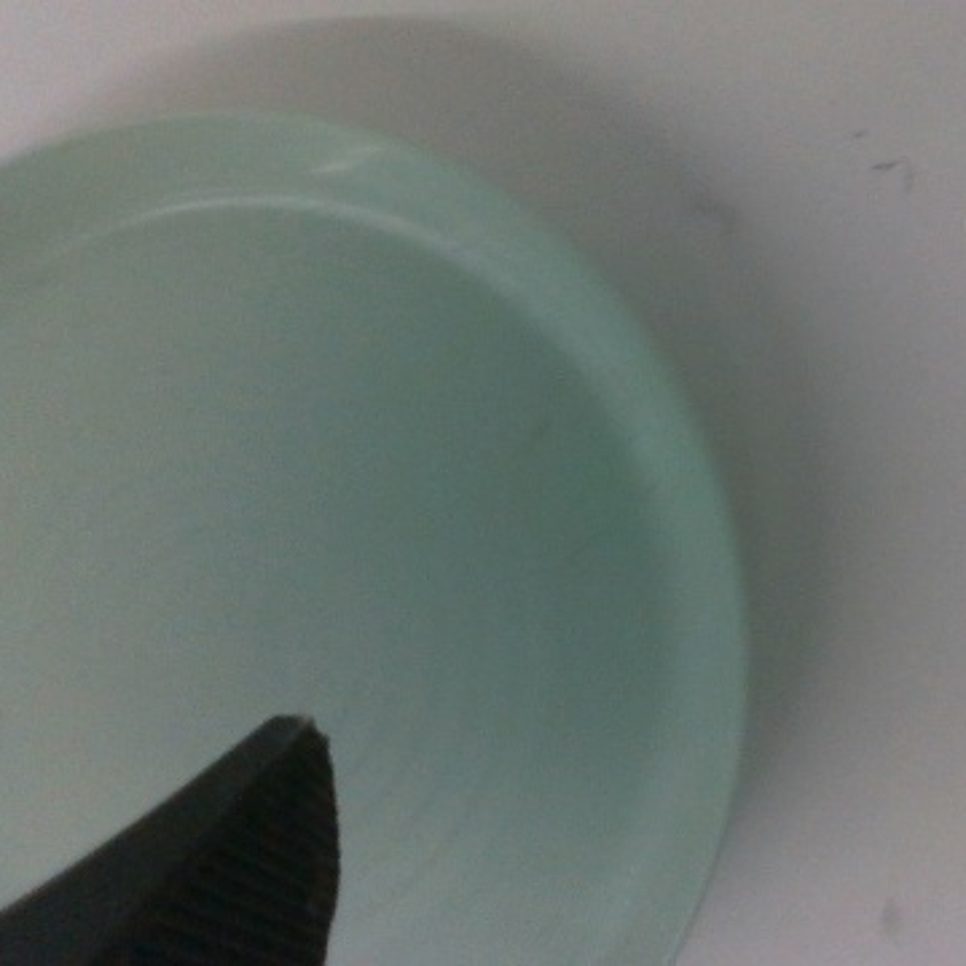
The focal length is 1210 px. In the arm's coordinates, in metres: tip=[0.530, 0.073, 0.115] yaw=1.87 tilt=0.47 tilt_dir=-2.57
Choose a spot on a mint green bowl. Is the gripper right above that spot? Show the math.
Mint green bowl: at (237, 446)
Going straight down, the gripper lands at: (741, 712)
Offset right in the picture ≈ -0.092 m
Offset up in the picture ≈ 0.047 m
Picture right, in the arm's axes = (cos(yaw), sin(yaw)) = (cos(1.87), sin(1.87)) = (-0.295, 0.956)
Picture up, in the arm's axes = (-sin(yaw), cos(yaw)) = (-0.956, -0.295)
Move = offset right * picture right + offset up * picture up = -0.092 * (-0.295, 0.956) + 0.047 * (-0.956, -0.295) = (-0.018, -0.102) m
Target = tip + move = (0.530, 0.073) + (-0.018, -0.102) = (0.512, -0.029) m
Distance to move = sqrt((-0.018)^2 + (-0.102)^2) = 0.104 m
Lined up (within 0.02 m)? 0.104 >= 0.02, so no
